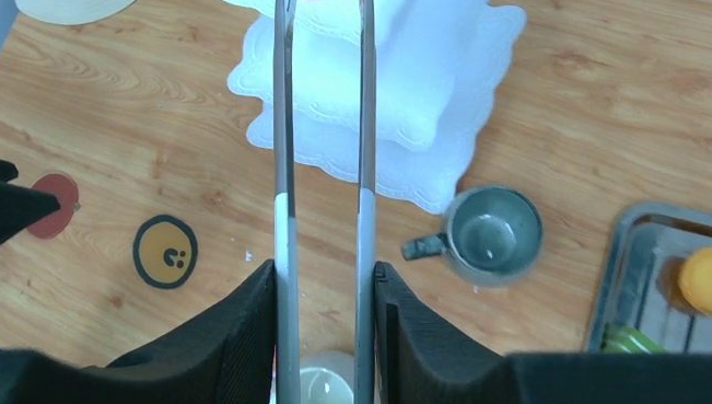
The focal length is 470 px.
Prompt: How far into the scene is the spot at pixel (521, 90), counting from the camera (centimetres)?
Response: 51.9 centimetres

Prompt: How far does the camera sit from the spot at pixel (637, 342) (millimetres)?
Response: 421 millimetres

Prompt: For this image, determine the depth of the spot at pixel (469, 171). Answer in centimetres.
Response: 50.9 centimetres

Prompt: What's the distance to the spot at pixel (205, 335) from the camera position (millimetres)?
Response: 87 millimetres

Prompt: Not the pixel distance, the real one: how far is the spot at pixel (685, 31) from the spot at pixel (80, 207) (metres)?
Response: 0.728 metres

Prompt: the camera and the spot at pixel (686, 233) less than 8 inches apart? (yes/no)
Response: no

